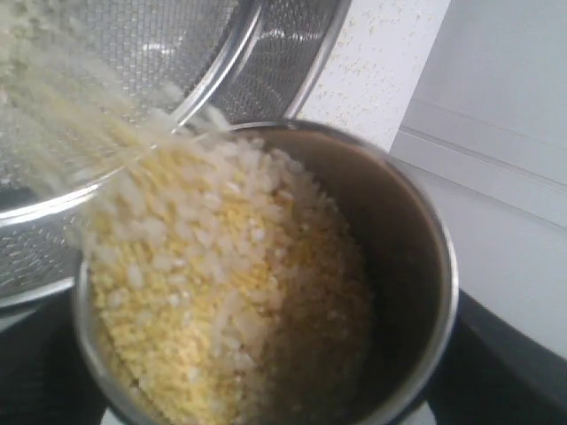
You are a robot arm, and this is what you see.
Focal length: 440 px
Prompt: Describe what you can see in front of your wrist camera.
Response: A round metal container full of small pale and yellow grains is tipped so that they pour out towards the upper left. Beyond it are metal mesh strainers or bowls with shiny rims, resting on a light surface. The falling grains look blurred by motion.

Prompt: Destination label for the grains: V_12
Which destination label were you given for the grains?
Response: V_12

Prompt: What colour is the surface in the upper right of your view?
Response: It is white or light grey.

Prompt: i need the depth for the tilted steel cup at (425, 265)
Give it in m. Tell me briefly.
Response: Approximately 0.097 metres.

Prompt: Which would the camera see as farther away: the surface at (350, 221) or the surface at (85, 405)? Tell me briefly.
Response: The farther one is the surface at (350, 221).

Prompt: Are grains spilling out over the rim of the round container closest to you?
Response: Yes, grains are pouring over its rim.

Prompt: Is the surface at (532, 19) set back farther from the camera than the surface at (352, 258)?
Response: yes

